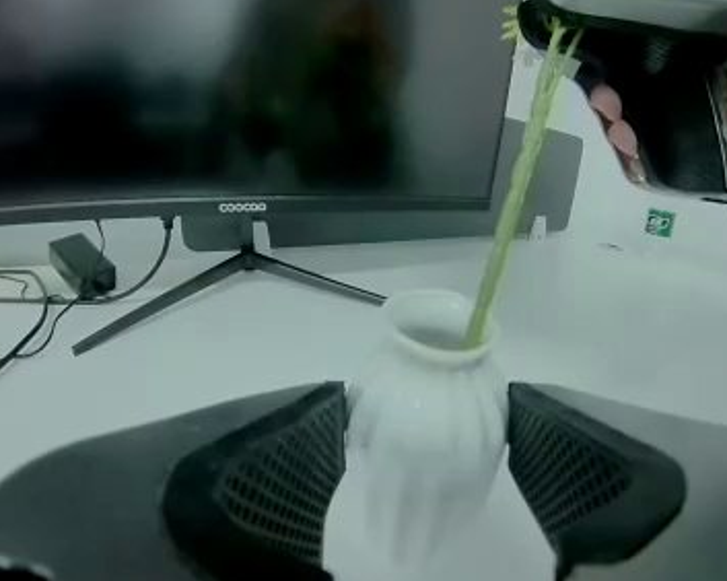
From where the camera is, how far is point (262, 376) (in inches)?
9.77

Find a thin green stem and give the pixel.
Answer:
[511, 211]

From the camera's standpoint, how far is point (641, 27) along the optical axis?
0.188 feet

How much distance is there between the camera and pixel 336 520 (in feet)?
0.51

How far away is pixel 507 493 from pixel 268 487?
16.4 cm

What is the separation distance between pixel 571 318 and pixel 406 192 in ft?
0.83

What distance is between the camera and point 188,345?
0.885 feet

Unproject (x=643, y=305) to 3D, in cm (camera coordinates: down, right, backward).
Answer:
(3.8, 40.0, -34.3)

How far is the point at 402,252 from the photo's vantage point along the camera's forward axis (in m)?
0.48

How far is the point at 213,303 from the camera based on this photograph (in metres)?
0.33

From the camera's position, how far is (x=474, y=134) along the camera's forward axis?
324 mm

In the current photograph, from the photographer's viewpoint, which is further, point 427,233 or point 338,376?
point 427,233

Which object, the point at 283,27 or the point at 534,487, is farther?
the point at 283,27

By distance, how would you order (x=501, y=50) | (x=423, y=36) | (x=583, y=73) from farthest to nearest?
1. (x=501, y=50)
2. (x=423, y=36)
3. (x=583, y=73)

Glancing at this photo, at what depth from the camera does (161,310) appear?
30.7 cm

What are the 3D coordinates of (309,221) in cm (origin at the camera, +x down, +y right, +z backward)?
(-9.9, -8.0, -45.1)

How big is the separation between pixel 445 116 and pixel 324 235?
251 mm

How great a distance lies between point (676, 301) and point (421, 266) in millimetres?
426
